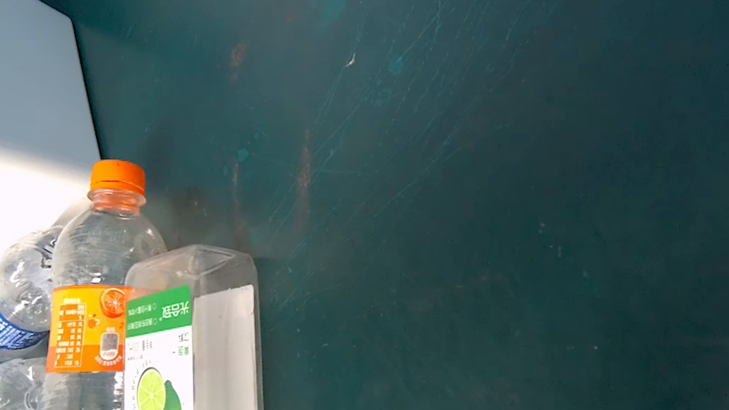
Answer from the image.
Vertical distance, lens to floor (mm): 173
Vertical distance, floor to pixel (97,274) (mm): 47
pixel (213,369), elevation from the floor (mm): 31
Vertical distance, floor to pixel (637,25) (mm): 0
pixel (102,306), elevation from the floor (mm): 46
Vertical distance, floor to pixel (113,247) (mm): 40
